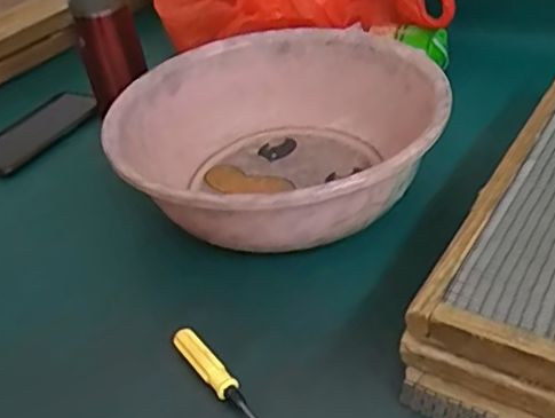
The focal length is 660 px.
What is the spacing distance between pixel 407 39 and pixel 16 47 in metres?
0.546

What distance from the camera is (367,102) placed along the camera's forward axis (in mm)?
679

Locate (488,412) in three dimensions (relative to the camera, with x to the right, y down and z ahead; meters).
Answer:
(0.127, 0.123, 0.393)

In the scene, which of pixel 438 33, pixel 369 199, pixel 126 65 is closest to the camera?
pixel 369 199

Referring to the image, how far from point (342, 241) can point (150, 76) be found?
26.3cm

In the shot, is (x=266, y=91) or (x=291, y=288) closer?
(x=291, y=288)

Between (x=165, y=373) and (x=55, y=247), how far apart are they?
8.75 inches

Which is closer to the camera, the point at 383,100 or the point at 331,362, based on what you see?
the point at 331,362

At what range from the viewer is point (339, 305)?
0.510 metres

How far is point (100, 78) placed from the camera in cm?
79.5

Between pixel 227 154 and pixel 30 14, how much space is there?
438mm

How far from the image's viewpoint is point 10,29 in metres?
0.926

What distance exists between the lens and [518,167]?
483mm

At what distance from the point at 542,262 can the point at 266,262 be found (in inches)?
9.45

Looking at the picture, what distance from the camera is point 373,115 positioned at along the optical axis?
678 mm

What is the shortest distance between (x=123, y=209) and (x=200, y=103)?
0.449ft

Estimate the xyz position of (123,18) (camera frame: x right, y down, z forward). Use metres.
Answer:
(-0.178, -0.220, 0.775)

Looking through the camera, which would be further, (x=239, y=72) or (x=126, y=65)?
(x=126, y=65)

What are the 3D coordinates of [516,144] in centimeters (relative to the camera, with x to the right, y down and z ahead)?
(18.6, -5.0, 50.6)

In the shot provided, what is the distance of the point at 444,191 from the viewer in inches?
23.90

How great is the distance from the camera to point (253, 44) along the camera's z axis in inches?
27.31

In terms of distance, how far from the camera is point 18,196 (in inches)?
28.22

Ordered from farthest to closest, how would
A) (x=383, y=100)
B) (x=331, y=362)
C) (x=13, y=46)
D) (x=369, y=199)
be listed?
(x=13, y=46) → (x=383, y=100) → (x=369, y=199) → (x=331, y=362)
